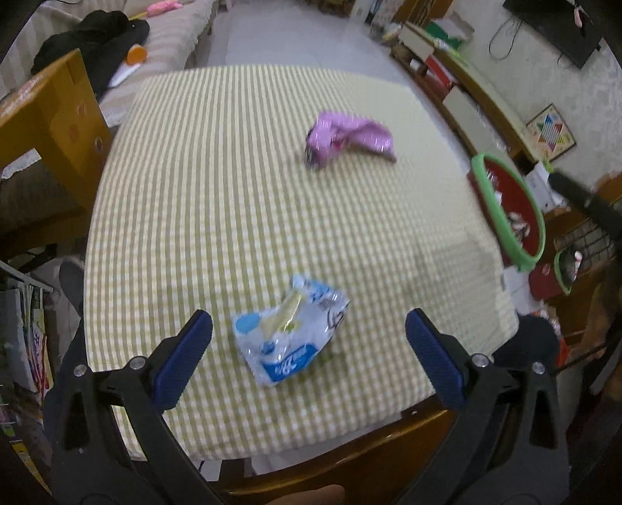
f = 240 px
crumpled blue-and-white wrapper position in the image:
(289, 336)
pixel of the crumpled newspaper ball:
Not visible.
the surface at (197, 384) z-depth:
156 mm.
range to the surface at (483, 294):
255 mm.
